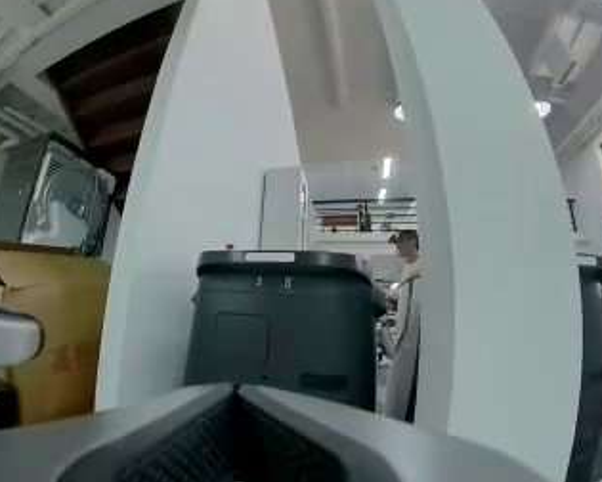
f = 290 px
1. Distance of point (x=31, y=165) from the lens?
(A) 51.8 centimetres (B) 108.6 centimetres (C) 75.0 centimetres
B
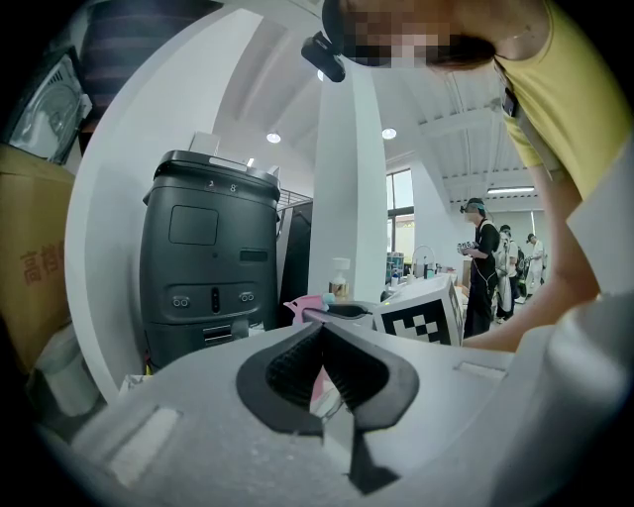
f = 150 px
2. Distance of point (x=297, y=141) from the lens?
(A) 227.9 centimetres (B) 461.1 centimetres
B
